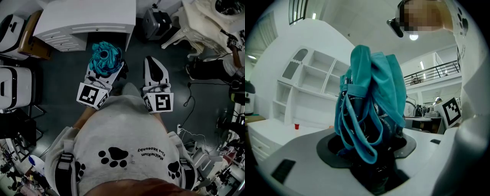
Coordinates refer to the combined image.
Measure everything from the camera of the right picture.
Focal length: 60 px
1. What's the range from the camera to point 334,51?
About 1022 mm
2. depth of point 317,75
About 782 mm
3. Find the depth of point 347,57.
About 1208 mm
